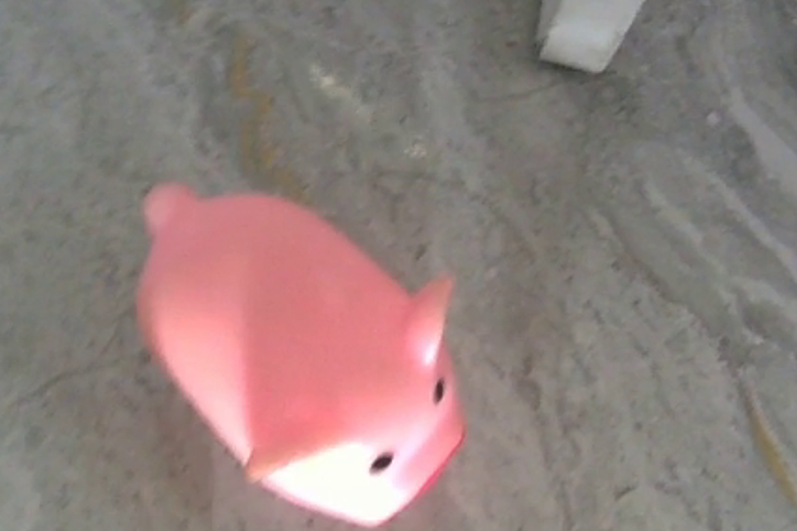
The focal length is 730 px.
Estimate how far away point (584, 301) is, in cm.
11.7
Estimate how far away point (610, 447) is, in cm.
11.1
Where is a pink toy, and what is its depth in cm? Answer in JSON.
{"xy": [308, 359], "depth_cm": 8.2}
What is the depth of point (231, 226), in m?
0.088
